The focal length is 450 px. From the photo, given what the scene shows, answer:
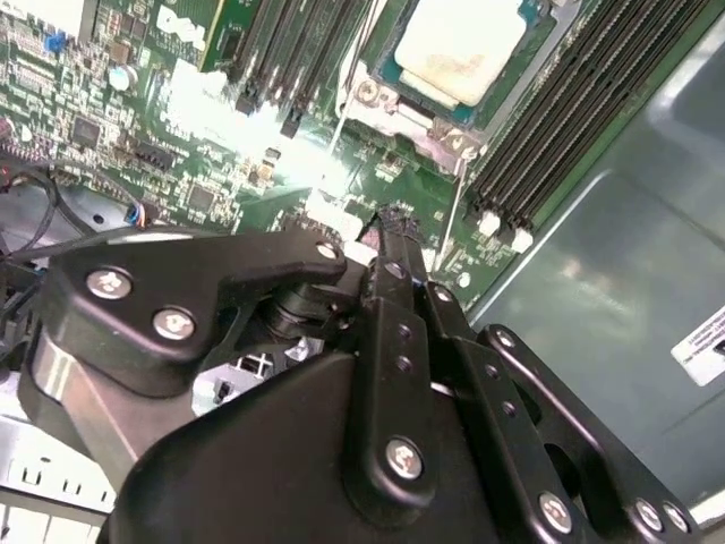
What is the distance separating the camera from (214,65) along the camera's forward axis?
0.556 ft

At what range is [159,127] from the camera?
20.7 centimetres

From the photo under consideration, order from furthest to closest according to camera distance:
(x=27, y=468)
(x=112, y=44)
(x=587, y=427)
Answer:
(x=27, y=468) > (x=112, y=44) > (x=587, y=427)

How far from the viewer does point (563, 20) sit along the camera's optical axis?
18.2 cm

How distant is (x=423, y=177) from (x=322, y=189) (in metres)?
0.050

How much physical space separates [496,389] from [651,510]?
34 millimetres

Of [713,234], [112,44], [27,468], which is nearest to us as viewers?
[713,234]

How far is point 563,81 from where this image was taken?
19.5cm

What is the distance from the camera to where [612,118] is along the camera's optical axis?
203 millimetres

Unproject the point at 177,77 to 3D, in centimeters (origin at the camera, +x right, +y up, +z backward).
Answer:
(-8.0, 8.4, -19.5)

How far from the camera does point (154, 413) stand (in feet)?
0.218

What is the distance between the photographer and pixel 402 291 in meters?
0.121

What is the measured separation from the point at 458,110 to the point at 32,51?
0.184m

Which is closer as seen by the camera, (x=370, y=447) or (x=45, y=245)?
(x=370, y=447)

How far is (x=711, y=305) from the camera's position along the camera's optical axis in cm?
14.2

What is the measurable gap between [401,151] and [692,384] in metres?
0.146

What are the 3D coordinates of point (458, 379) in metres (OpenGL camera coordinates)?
(0.021, -0.023, -0.094)

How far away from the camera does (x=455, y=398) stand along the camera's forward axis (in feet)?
0.303

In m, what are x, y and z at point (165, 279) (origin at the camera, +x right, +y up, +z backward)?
(-0.033, -0.002, -0.076)

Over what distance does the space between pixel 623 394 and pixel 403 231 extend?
0.097 m

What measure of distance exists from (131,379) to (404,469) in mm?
42

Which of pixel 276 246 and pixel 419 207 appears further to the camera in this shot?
pixel 419 207

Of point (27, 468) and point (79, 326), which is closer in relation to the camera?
point (79, 326)
